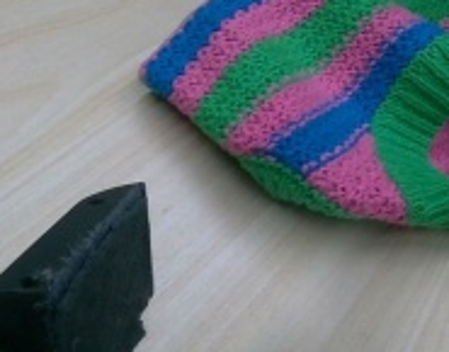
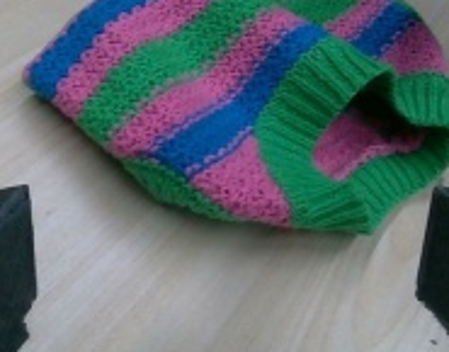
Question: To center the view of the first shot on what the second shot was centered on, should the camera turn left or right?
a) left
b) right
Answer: b) right

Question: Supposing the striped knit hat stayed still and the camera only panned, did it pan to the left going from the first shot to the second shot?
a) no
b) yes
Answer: a) no

